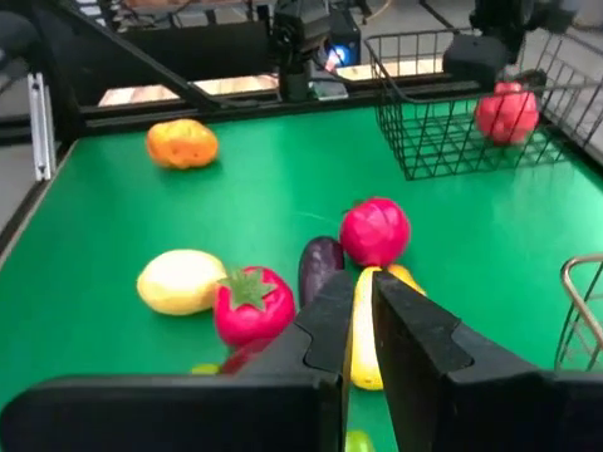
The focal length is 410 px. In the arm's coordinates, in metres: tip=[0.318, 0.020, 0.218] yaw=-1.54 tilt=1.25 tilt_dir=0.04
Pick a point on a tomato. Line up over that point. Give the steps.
Tomato: pixel (376, 226)
Spot straight below the gripper: below the image
Gap right in the image ≈ 0.022 m
Gap up in the image ≈ 0.218 m
Image right, in the arm's axes = (cos(yaw), sin(yaw)) = (cos(-1.54), sin(-1.54)) = (0.031, -1.000)
Image up, in the arm's axes = (-sin(yaw), cos(yaw)) = (1.000, 0.031)
Move = gap right × image right + gap up × image up = 0.022 × (0.031, -1.000) + 0.218 × (1.000, 0.031) = (0.219, -0.015) m
Goal = tip + move = (0.318, 0.020) + (0.219, -0.015) = (0.537, 0.005) m
Distance to move = √(0.219² + (-0.015)²) = 0.220 m
Lined up to begin with (within 0.02 m)? 0.220 ≥ 0.02, so no
